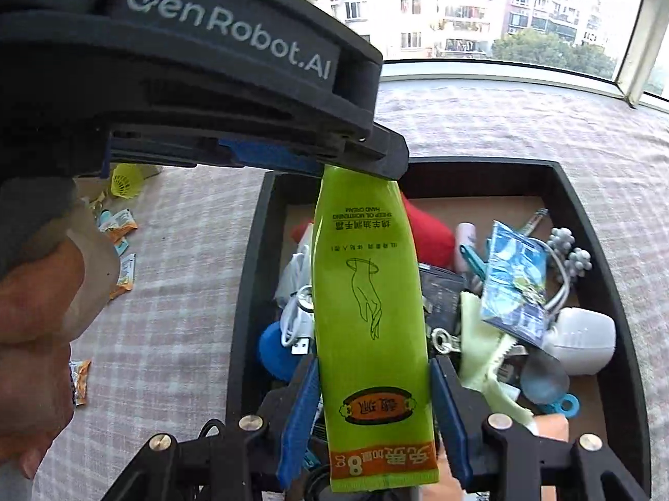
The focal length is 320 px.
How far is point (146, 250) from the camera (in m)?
0.326
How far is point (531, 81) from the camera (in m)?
0.462
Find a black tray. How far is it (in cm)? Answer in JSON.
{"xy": [477, 169], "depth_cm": 29.8}
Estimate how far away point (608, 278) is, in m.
0.220
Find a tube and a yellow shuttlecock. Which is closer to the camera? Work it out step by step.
Tube: at (369, 298), depth ~ 11.6 cm
Yellow shuttlecock: at (127, 179), depth ~ 37.1 cm
Comparison: 11.6 < 37.1
Answer: tube
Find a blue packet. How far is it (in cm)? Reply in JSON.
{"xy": [513, 277], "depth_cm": 23.1}
